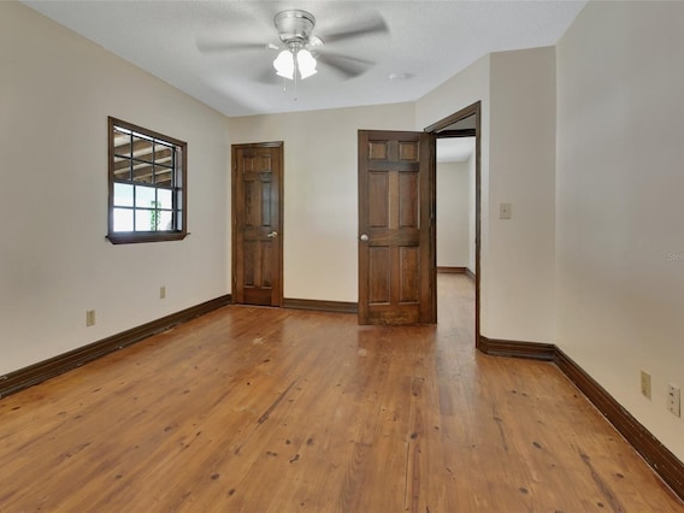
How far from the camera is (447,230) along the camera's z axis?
838 cm

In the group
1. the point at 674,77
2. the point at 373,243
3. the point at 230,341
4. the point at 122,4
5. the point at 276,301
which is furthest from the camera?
the point at 276,301

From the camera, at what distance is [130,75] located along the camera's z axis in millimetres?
3087

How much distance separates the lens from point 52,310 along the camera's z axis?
2.44 m

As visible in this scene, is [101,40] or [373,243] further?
[373,243]

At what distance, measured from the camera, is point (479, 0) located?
7.47 ft

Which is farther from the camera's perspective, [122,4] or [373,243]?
[373,243]

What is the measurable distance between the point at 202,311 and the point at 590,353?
3.70 metres

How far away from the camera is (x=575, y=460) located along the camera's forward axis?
1.68m

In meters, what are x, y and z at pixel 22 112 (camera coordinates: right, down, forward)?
(-2.05, -0.92, 2.22)

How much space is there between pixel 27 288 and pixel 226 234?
254cm

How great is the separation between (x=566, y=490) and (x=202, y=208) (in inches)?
159

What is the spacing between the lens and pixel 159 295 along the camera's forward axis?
3.54 meters

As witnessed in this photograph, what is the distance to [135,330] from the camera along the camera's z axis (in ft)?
10.5

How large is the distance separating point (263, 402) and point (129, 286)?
73.0 inches

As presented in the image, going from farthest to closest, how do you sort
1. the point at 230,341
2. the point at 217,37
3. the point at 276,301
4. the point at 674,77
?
1. the point at 276,301
2. the point at 230,341
3. the point at 217,37
4. the point at 674,77

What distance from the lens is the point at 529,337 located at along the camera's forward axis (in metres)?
2.96

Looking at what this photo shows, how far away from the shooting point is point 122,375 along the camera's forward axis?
250 centimetres

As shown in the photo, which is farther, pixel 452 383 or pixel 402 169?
pixel 402 169

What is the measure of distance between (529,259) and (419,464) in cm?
195

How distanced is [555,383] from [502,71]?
7.74 feet

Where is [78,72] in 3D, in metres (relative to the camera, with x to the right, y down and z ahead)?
(-1.96, -1.37, 2.60)

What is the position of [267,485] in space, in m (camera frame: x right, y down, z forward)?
(-0.30, 0.93, 1.45)
